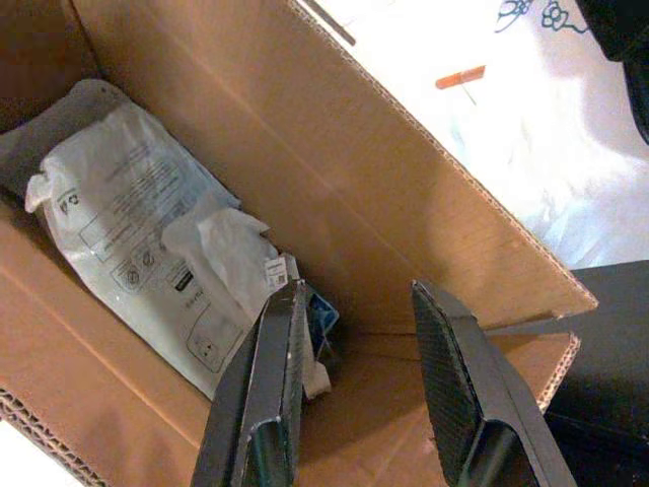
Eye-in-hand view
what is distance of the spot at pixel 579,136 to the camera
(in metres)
0.371 m
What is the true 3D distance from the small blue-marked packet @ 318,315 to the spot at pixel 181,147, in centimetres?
22.3 cm
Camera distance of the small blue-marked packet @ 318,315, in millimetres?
452 mm
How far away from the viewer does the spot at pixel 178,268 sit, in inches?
14.6 in
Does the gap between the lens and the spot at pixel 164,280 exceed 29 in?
no
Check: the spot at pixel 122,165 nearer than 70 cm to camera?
yes
